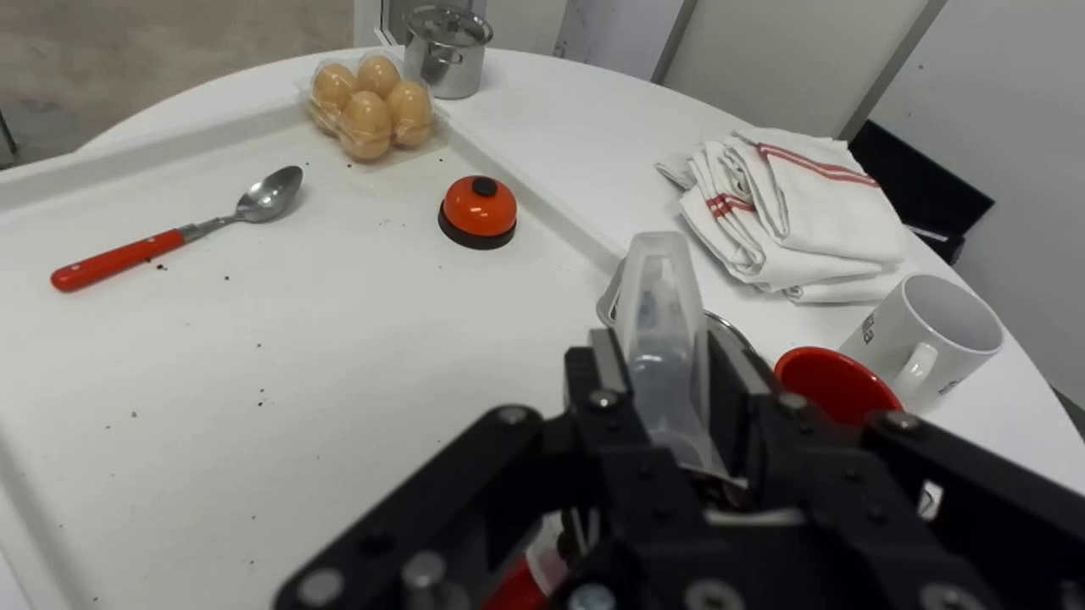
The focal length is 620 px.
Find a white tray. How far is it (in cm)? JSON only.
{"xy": [339, 339], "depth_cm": 45.2}
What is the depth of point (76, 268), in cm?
42.5
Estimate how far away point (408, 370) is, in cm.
44.6
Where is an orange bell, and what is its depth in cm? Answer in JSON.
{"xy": [481, 210], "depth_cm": 52.3}
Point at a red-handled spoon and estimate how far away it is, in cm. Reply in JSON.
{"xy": [267, 195], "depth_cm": 50.2}
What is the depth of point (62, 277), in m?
0.42
